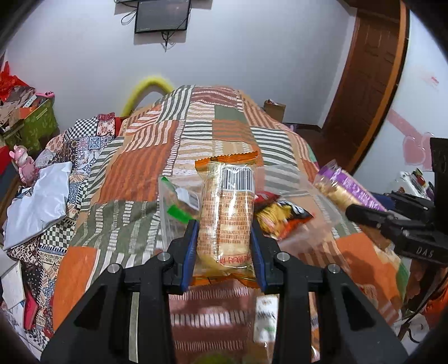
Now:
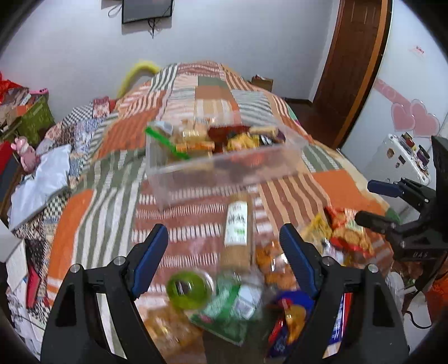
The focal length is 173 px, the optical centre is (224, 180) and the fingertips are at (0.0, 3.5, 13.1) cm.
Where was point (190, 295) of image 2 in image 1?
out of view
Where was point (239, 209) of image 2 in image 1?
[269, 304]
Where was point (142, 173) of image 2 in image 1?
[153, 238]
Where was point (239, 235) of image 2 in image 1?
[269, 334]
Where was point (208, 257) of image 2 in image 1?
[233, 343]
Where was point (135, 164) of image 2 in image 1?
[144, 222]
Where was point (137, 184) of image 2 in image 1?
[149, 254]
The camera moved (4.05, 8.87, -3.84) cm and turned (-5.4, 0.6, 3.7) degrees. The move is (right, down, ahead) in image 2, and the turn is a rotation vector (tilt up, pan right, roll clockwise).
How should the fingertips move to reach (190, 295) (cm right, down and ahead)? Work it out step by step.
Same point in image 1: out of view, so can't triangulate
Estimated depth ≈ 13.7 cm
Right of the camera ≈ -3.3 cm
Down from the camera ≈ 11.1 cm
From the fingertips = (right, down, depth) - fingertips = (-3.3, 11.1, 13.7) - (0.0, 3.5, 13.1) = (-3.3, 7.6, 0.6) cm
Between the fingers? no
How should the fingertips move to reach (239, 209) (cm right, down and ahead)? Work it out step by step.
Same point in image 1: (269, 304)
Lens distortion: too large to triangulate
Estimated depth ≈ 21.0 cm
Right of the camera = (x - centre x) · depth / focal length = (239 - 224) · 21.0 / 173 = 1.8 cm
Down from the camera = (y - centre y) · depth / focal length = (209 - 180) · 21.0 / 173 = 3.5 cm
From the fingertips = (right, down, depth) - fingertips = (1.8, 3.5, 21.0) - (0.0, 3.5, 13.1) = (1.8, 0.0, 7.9) cm
Between the fingers? no
